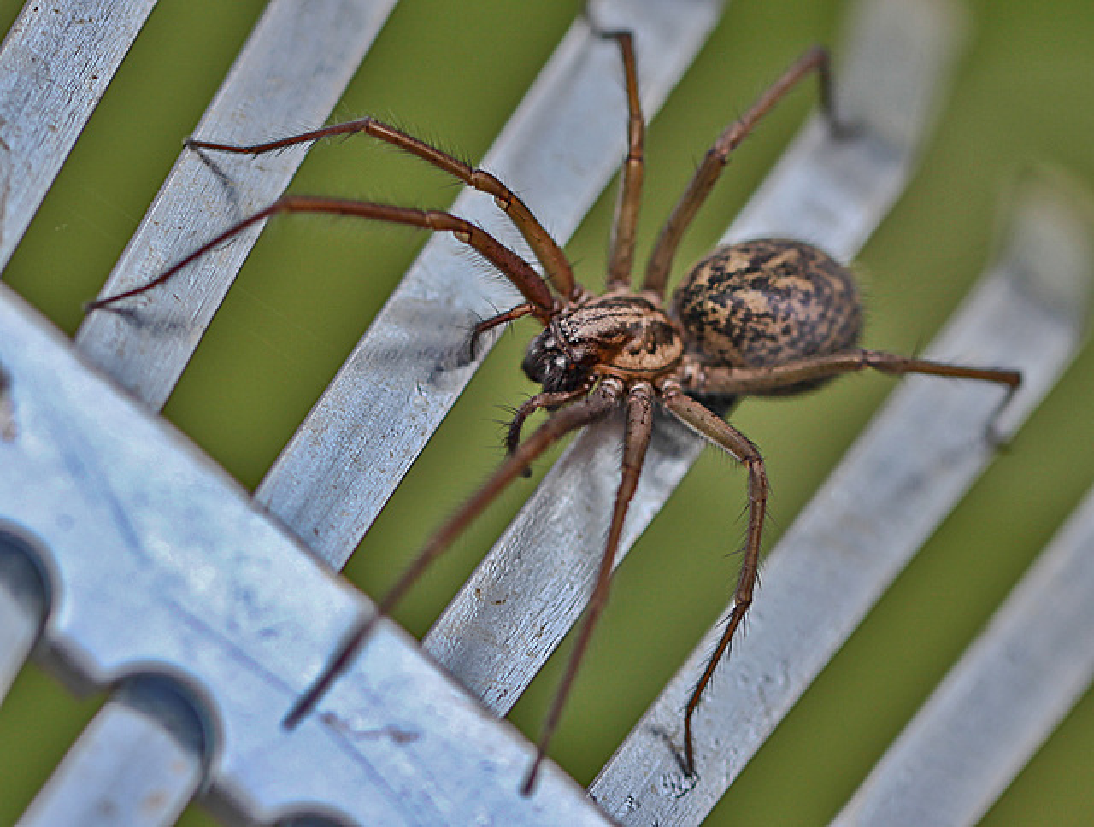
the spider seen at column 629, row 340 range from camera - 7.3 centimetres
real distance the spider seen at column 629, row 340 to the metal slat seen at column 862, row 530 - 1.4 centimetres
depth reading for the metal slat seen at column 862, row 530 - 7.0 centimetres
